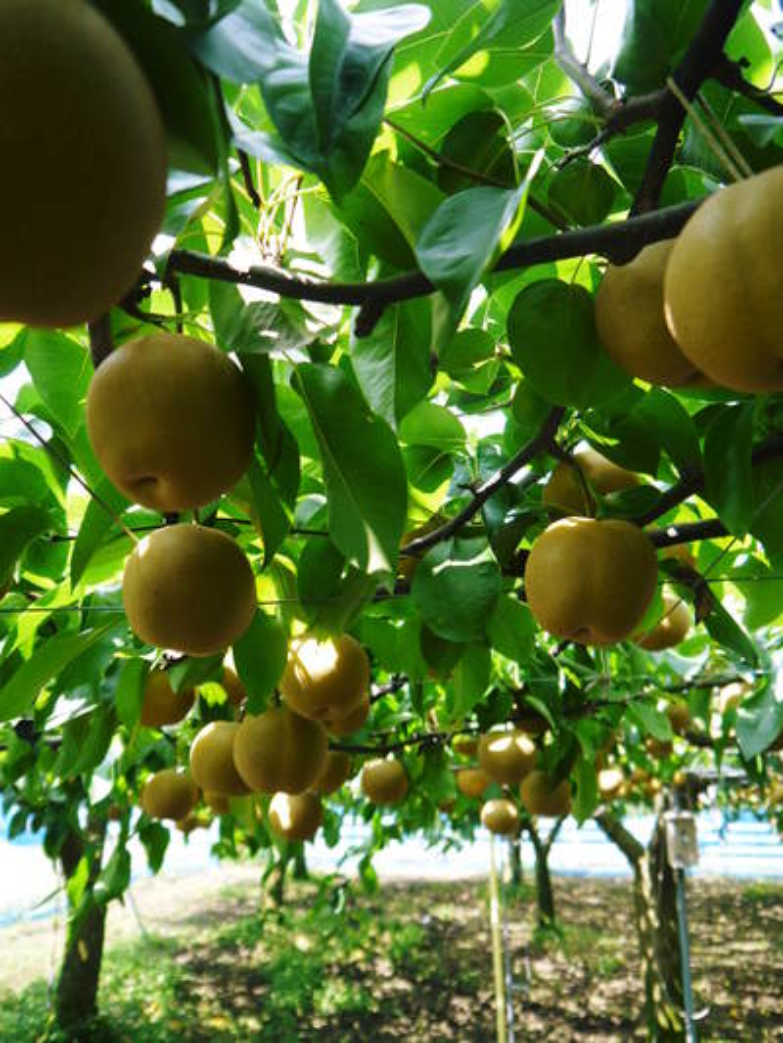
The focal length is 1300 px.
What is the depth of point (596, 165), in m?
0.824
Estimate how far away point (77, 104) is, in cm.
49.1
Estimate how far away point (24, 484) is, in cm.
116.1
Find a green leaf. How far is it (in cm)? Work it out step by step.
Location: (357, 470)
Endpoints: (325, 366), (386, 570)
Span in pixels = √((386 − 325)² + (570 − 366)²) = 213 px
Real span ≈ 13.2 cm
Distance from the camera = focal length × real span ÷ span in pixels = 1300 × 13.2 ÷ 213 = 80.6 cm
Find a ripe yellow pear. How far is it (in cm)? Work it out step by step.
Location: (171, 421)
Endpoints: (138, 339), (206, 501)
Span in pixels = √((206 − 138)² + (501 − 339)²) = 176 px
Real span ≈ 9.5 cm
Distance from the camera = focal length × real span ÷ span in pixels = 1300 × 9.5 ÷ 176 = 70.2 cm
